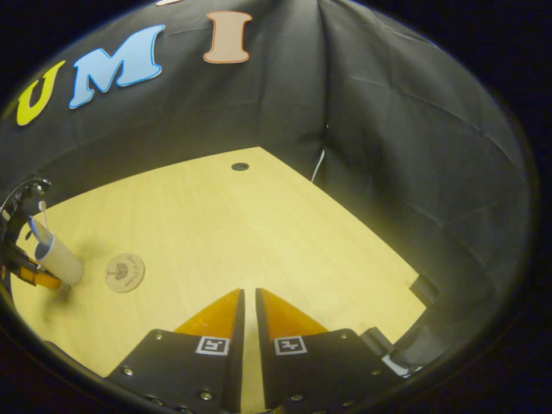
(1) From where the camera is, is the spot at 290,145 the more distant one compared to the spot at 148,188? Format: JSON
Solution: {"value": true}
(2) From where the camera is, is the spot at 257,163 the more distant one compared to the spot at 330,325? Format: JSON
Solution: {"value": true}
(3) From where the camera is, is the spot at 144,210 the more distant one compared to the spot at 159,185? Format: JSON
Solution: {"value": false}
